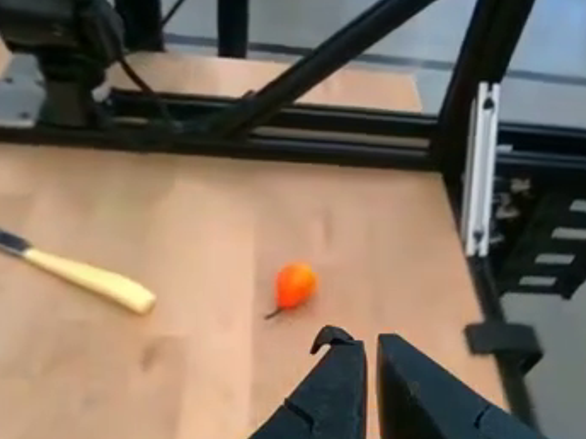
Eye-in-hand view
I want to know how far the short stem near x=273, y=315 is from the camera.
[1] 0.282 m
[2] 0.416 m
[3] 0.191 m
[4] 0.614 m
[2]
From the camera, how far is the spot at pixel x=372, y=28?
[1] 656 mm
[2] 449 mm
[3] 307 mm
[2]
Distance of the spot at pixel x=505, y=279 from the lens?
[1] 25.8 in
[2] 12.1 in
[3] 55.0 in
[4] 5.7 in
[1]
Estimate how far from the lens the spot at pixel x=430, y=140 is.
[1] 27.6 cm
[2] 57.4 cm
[2]
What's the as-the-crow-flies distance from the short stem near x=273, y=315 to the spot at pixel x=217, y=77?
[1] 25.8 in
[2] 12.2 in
[2]
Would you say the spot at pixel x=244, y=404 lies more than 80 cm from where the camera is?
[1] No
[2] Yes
[1]
